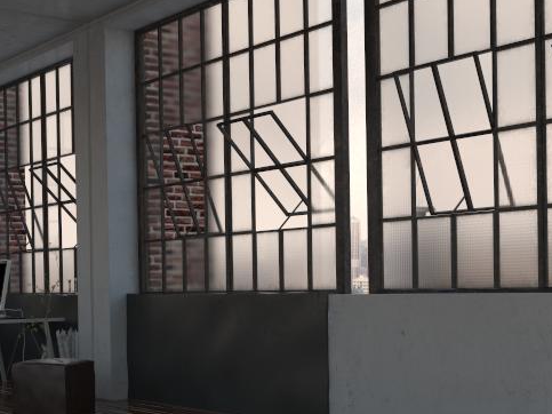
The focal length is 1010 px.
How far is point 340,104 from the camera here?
6.82 metres

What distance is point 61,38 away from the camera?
9275 mm

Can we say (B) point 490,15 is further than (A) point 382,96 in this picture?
No

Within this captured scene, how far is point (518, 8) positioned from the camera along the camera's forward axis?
579cm

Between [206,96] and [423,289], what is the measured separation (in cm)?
272

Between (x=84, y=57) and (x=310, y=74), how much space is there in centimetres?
268

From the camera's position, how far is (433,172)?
6.29 meters

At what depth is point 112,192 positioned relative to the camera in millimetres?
8590

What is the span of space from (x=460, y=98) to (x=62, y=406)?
3601mm

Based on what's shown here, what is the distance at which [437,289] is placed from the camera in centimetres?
610

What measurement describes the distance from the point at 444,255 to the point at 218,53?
2.75 m

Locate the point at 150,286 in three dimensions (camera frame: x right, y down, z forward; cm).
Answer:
(-107, 68, 860)

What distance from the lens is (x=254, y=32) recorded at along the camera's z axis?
7603 millimetres

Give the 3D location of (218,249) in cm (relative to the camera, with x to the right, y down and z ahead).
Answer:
(-44, 33, 785)

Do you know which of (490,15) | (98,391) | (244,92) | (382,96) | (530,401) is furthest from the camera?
(98,391)

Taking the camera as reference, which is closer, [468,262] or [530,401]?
[530,401]

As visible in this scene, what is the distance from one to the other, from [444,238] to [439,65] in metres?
1.00

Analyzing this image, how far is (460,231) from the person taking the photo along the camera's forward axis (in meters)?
6.03

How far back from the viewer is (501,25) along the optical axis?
19.3 ft

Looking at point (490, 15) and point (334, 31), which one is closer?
point (490, 15)

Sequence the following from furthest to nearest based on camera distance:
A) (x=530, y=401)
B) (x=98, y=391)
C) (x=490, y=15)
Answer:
(x=98, y=391) > (x=490, y=15) > (x=530, y=401)

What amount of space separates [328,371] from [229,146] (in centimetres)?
205

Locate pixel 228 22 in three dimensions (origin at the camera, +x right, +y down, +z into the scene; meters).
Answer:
(-0.37, -1.40, 7.86)
